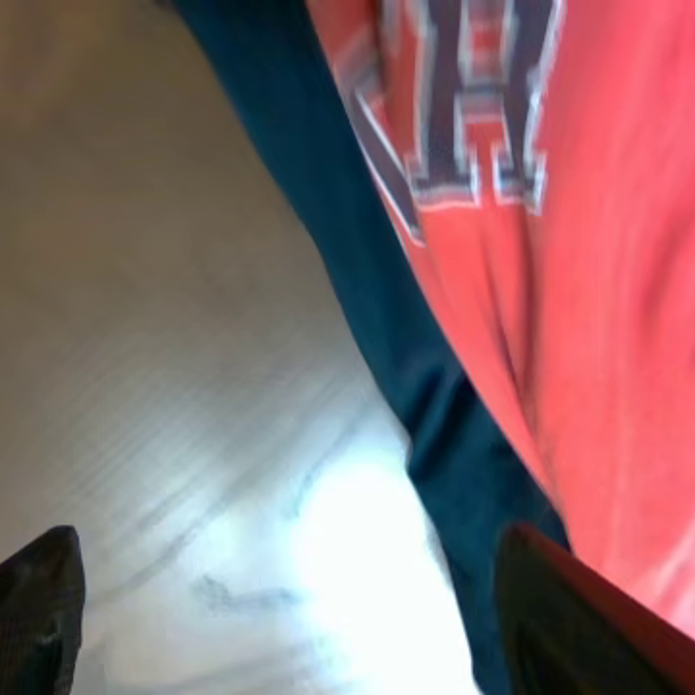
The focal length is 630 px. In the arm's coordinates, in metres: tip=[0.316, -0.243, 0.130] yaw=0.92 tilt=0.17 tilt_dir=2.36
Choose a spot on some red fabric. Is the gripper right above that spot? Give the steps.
Red fabric: at (672, 315)
Where the gripper would land: (277, 343)
Error right in the image ≈ 0.095 m
Error up in the image ≈ 0.027 m
Image right, in the arm's axes = (cos(yaw), sin(yaw)) = (cos(0.92), sin(0.92)) = (0.606, 0.796)
Image up, in the arm's axes = (-sin(yaw), cos(yaw)) = (-0.796, 0.606)
Move = error right × image right + error up × image up = 0.095 × (0.606, 0.796) + 0.027 × (-0.796, 0.606) = (0.036, 0.092) m
New position = tip + move = (0.316, -0.243) + (0.036, 0.092) = (0.352, -0.151) m
Length of the move = √(0.036² + 0.092²) = 0.099 m
Lined up (within 0.02 m)? 0.099 ≥ 0.02, so no
